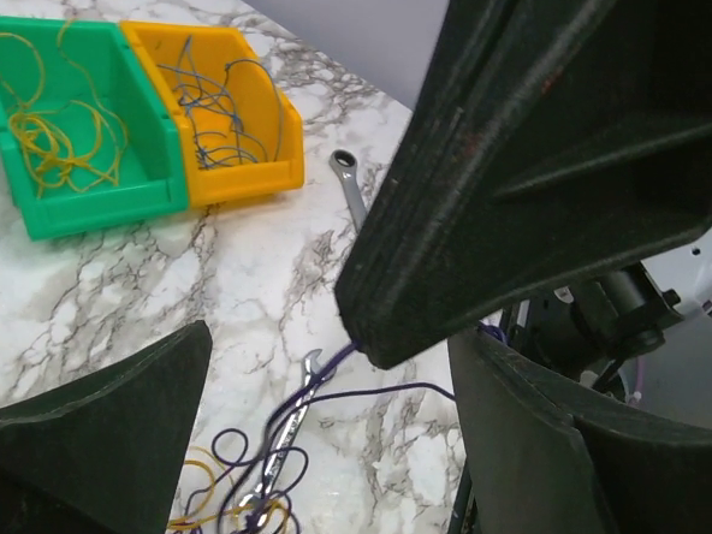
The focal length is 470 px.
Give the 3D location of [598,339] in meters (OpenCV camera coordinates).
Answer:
(0.219, 0.066, 0.424)

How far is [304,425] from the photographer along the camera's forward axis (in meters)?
0.36

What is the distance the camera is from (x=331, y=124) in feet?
1.97

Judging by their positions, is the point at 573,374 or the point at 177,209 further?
the point at 573,374

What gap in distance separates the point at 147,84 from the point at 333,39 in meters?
0.38

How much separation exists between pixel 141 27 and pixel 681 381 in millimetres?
710

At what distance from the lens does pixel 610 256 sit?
98mm

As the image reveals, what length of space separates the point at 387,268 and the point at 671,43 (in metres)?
0.07

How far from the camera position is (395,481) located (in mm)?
367

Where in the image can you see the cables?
(238, 514)

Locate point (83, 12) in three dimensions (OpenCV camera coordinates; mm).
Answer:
(-311, -290, 536)

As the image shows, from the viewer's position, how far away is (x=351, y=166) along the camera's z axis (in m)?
0.56

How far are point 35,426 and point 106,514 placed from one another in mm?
24

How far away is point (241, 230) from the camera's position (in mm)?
448

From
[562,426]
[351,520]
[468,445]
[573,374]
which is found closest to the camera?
[562,426]

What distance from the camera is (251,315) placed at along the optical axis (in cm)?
40.1

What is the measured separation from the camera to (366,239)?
9.1 cm

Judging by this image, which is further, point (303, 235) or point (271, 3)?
point (271, 3)

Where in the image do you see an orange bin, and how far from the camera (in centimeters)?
(223, 111), 51.5 centimeters

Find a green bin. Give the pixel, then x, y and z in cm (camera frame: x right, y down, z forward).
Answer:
[60, 129], at (-26.4, -12.3, 41.8)
